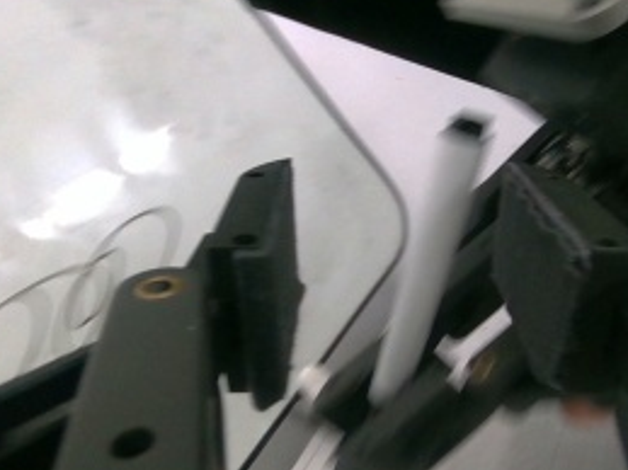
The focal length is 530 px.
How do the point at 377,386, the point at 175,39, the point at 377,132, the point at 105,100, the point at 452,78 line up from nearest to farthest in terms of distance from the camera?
the point at 377,386 → the point at 105,100 → the point at 175,39 → the point at 377,132 → the point at 452,78

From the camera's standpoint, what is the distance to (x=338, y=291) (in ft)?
0.791

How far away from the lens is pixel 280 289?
90mm

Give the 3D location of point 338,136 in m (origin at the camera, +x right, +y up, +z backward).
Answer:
(0.013, 0.049, -0.266)

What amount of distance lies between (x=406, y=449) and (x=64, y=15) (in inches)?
7.63

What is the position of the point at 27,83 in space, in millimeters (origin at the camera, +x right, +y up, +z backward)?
(-98, 52, -194)

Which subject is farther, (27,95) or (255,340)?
(27,95)

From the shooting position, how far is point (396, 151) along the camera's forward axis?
379 mm

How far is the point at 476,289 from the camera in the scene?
0.516 ft

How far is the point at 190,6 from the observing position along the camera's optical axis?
238mm

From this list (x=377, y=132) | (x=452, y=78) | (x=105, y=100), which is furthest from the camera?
(x=452, y=78)

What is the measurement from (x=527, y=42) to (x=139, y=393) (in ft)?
0.364

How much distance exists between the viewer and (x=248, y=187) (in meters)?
0.106

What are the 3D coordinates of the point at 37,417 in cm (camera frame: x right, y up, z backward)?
(-3.8, -2.5, -7.5)

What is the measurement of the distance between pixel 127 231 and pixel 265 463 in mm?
114

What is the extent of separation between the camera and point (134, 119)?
21.1 cm

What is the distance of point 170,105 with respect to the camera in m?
0.221

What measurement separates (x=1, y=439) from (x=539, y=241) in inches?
3.38

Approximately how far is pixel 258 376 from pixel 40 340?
0.113m

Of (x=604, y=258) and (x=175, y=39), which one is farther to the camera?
(x=175, y=39)

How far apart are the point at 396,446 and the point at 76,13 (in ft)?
0.632

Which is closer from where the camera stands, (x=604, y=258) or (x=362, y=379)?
(x=604, y=258)

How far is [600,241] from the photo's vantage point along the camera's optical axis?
0.248ft
